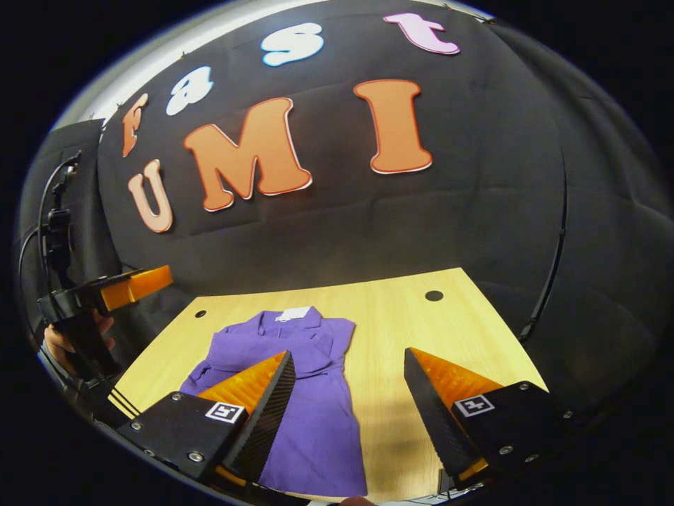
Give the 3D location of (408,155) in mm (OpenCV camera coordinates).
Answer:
(174, -274, 492)

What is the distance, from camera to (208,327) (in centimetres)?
64.4

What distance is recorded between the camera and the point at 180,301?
87.9cm

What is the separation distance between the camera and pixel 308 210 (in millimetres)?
616

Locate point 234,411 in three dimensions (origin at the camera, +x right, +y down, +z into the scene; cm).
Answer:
(-4.3, 7.3, 6.3)

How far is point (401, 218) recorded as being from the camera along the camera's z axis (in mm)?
608

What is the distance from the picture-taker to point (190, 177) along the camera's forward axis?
0.573 m

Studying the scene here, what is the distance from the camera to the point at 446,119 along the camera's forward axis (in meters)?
0.418

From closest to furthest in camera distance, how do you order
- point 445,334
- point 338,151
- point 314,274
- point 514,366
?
point 514,366, point 445,334, point 338,151, point 314,274

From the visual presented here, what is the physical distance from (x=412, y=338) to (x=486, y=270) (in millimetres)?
424

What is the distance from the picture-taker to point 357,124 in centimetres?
46.5

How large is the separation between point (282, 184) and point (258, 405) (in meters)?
0.580

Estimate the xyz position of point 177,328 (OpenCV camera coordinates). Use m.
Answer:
(-0.607, 0.316, 0.652)

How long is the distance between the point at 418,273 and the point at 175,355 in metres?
0.856

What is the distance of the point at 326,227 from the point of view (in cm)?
64.5

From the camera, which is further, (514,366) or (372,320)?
(372,320)

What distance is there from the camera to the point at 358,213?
61.0 cm

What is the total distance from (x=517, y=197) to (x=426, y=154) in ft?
1.067

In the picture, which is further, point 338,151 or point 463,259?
point 463,259

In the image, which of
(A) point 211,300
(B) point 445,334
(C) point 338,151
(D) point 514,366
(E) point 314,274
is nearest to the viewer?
(D) point 514,366

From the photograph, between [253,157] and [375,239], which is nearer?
[253,157]

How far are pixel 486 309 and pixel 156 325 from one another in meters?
1.364

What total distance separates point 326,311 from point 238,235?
391mm
